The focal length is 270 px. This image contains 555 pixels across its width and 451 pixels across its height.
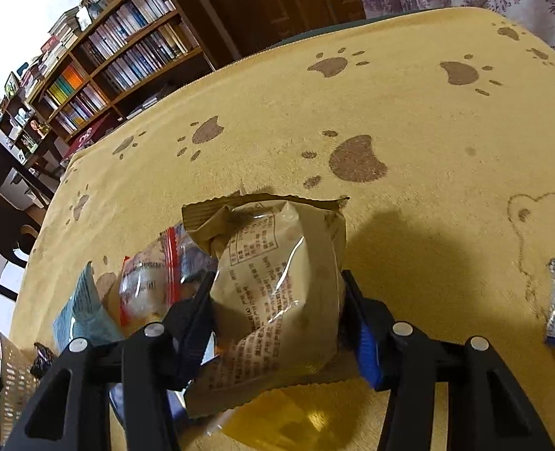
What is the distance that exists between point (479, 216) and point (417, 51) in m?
0.192

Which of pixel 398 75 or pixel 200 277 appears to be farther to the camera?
pixel 398 75

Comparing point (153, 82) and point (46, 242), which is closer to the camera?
point (46, 242)

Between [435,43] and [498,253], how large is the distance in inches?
9.13

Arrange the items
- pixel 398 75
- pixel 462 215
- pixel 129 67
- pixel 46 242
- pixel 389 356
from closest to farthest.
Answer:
pixel 389 356
pixel 462 215
pixel 398 75
pixel 46 242
pixel 129 67

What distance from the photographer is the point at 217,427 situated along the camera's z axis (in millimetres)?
120

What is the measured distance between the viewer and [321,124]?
0.203m

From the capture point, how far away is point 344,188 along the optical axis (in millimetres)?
167

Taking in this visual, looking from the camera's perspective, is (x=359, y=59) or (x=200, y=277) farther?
(x=359, y=59)

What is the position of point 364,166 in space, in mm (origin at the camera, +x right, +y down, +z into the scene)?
(57, -38, 168)

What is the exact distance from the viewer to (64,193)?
1.162 feet

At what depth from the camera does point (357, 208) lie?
0.156m

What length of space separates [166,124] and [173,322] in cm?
30.5

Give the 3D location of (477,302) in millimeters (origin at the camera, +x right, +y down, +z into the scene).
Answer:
(97, 40, 102)

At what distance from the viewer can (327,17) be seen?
112.2 cm

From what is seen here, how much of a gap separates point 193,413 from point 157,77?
185.7 centimetres

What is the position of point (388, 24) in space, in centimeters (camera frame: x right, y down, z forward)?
(13.7, -24.1, 24.3)

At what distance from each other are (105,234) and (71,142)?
229.0cm

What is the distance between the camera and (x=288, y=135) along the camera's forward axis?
21.2 cm

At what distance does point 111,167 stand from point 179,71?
1.457m

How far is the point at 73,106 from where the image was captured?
1511 mm

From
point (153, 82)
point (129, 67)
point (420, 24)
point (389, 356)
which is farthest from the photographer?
point (153, 82)

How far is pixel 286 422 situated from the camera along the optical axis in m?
0.110
